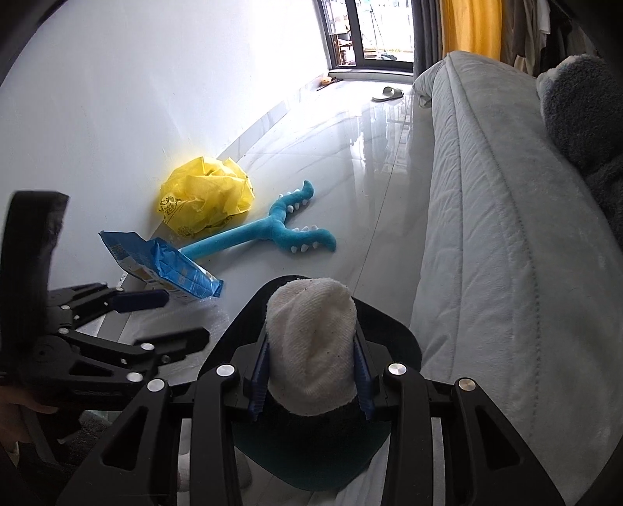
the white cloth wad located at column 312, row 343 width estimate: 36 millimeters
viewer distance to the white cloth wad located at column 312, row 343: 93 millimeters
